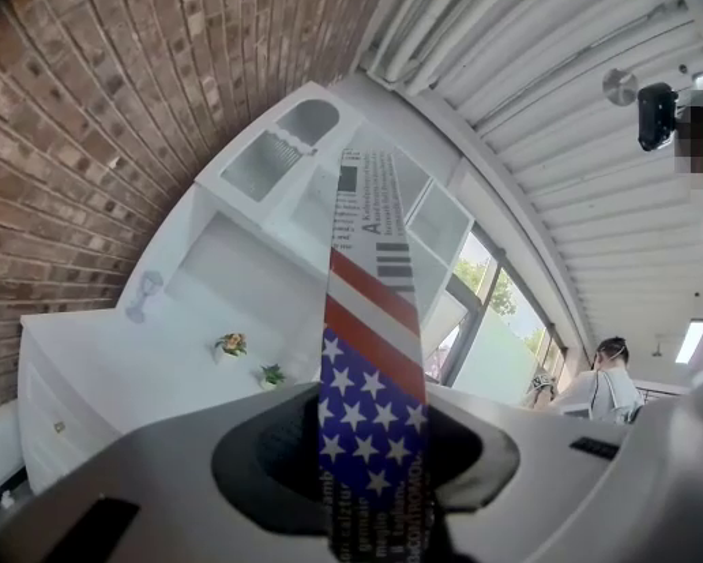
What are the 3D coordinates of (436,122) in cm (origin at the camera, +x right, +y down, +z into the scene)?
(61.5, -118.7, 122.7)

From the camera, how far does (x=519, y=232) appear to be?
1.536 m

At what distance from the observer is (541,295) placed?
1950mm

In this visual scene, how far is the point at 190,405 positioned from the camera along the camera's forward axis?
693 mm

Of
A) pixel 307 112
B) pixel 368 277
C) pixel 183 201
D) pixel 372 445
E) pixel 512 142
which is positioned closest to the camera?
pixel 372 445

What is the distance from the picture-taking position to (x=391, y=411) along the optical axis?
0.077 m

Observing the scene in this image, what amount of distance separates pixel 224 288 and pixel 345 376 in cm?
91.7

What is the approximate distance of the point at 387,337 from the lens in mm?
90

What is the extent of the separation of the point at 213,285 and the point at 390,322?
0.942m

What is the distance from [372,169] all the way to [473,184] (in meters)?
1.748

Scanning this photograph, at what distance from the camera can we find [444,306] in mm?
1654

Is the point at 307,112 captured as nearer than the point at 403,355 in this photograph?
No

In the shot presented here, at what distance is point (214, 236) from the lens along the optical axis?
816mm

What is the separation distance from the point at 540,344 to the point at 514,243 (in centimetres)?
174.3

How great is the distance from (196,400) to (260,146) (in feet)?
3.500

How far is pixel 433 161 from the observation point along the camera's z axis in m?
1.286

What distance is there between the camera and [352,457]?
0.228ft

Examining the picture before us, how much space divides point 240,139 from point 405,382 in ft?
2.778

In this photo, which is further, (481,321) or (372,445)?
(481,321)

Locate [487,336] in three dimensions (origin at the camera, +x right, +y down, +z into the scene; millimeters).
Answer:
(1352, 547, 1782)

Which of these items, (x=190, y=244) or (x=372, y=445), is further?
(x=190, y=244)

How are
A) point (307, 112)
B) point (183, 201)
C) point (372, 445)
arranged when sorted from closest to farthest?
point (372, 445) → point (183, 201) → point (307, 112)

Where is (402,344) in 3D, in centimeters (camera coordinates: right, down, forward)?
(2.3, 2.8, 8.8)
